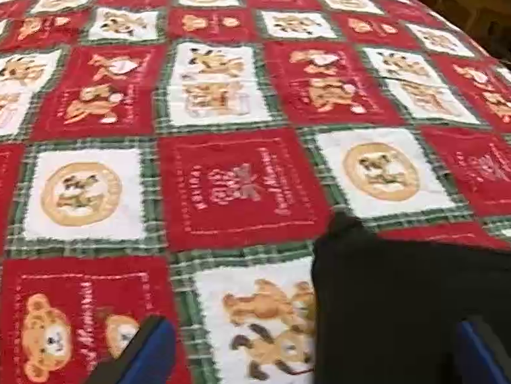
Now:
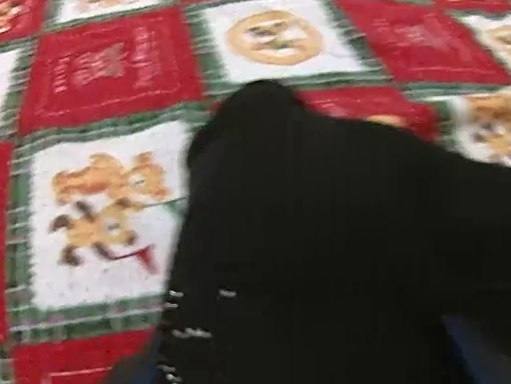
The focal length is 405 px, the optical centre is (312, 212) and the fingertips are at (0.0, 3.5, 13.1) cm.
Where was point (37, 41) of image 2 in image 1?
[155, 143]
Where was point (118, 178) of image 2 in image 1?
[285, 305]
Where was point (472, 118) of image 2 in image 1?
out of view
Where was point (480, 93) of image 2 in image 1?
out of view
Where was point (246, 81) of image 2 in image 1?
[370, 217]
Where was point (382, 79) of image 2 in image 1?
[467, 215]
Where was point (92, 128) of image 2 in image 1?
[247, 253]
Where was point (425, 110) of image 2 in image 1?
[504, 247]
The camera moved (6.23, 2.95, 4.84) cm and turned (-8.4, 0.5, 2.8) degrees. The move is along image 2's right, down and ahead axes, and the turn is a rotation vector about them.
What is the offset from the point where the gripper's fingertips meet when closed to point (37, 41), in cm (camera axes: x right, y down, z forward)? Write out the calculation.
In image 1: (155, 143)
Lens distortion: too large to triangulate
Depth ≈ 19.1 cm
Right of the camera ≈ -17.0 cm
Down from the camera ≈ -10.6 cm
Offset = (right, down, depth) − fingertips = (-17.0, -10.6, 19.1) − (0.0, 3.5, 13.1) = (-17.0, -14.1, 6.0) cm
Would closing now pinch that exact spot? no
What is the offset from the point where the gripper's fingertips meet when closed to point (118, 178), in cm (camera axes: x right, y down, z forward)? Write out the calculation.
In image 1: (285, 305)
Lens distortion: too large to triangulate
Depth ≈ 14.4 cm
Right of the camera ≈ -7.5 cm
Down from the camera ≈ -1.3 cm
Offset = (right, down, depth) − fingertips = (-7.5, -1.3, 14.4) − (0.0, 3.5, 13.1) = (-7.5, -4.8, 1.3) cm
Would closing now pinch that exact spot? no
